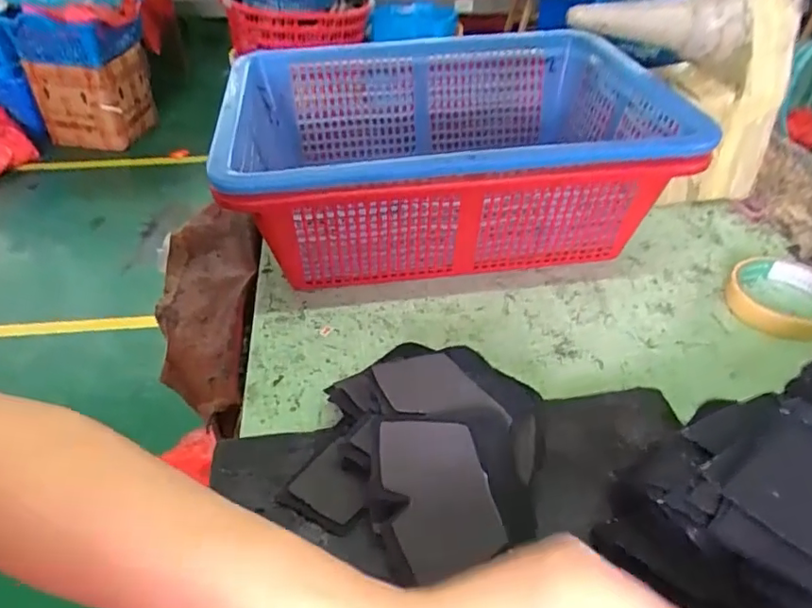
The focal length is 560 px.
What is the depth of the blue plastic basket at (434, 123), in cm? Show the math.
Opposite edges: (208, 164), (717, 123)
Actual size: about 50.5 cm
Size in the image = sqrt((717 - 208)^2 + (164 - 123)^2) = 511 px
Distance from the camera = focal length * actual size / size in the image = 560 * 50.5 / 511 = 55.3 cm
